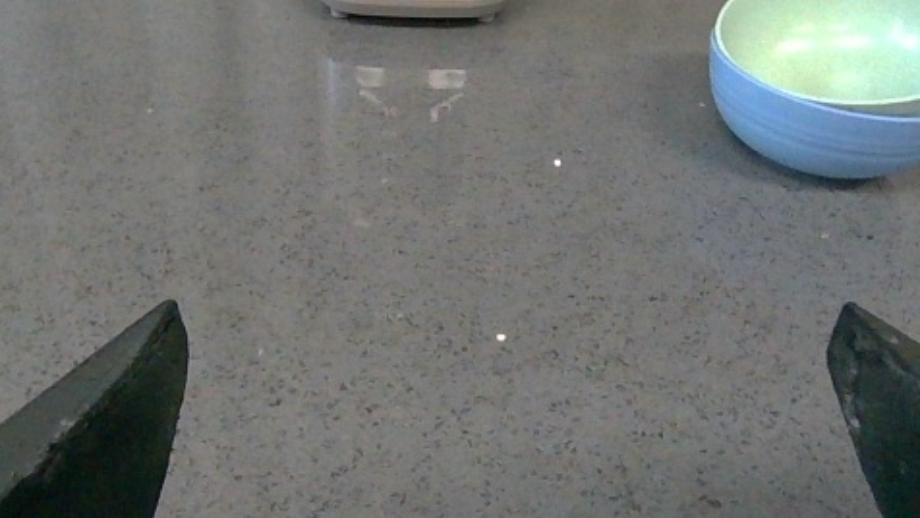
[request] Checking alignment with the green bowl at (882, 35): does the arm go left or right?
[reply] It's right for the green bowl at (882, 35).
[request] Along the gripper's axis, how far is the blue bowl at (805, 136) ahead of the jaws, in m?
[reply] 0.251 metres or so.
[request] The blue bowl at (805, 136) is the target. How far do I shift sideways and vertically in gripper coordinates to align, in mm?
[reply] The alignment correction needed for the blue bowl at (805, 136) in the tool frame is 174 millimetres right and 103 millimetres down.
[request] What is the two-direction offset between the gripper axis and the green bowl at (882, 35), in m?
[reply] Move the gripper 0.251 metres right and 0.084 metres down.
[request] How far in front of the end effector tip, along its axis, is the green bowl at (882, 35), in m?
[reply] Looks like 0.338 metres.
